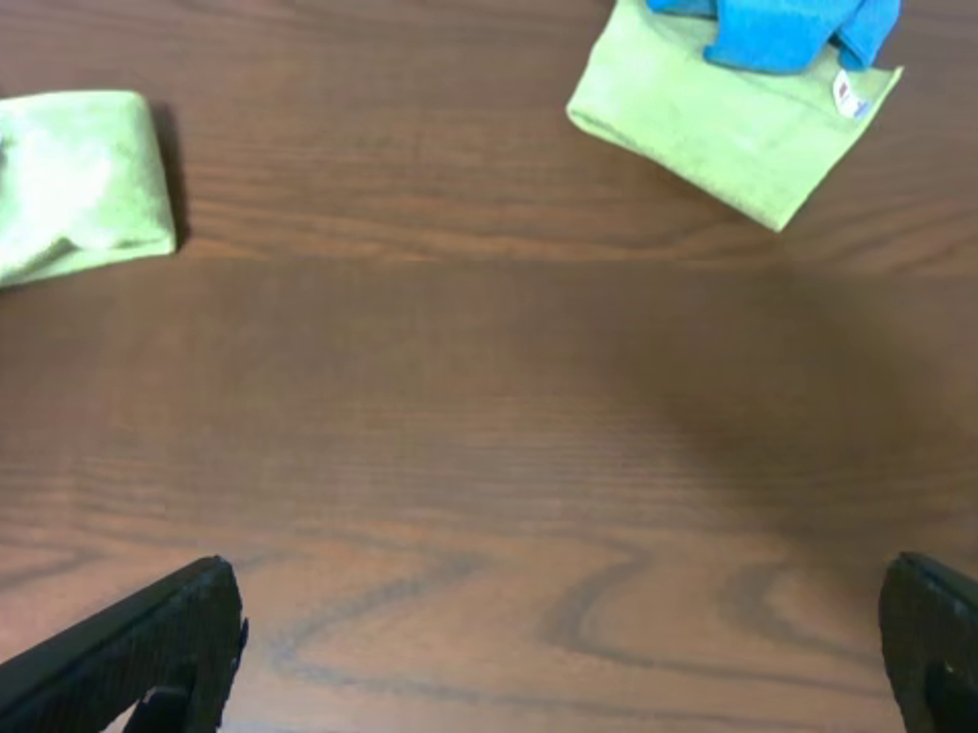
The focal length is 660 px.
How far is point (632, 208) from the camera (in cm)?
43.4
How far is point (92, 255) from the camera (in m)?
0.400
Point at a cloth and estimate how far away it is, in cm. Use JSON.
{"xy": [41, 206], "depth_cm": 38.8}
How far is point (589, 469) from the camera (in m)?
0.363
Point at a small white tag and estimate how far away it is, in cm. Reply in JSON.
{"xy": [852, 104], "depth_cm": 46.8}
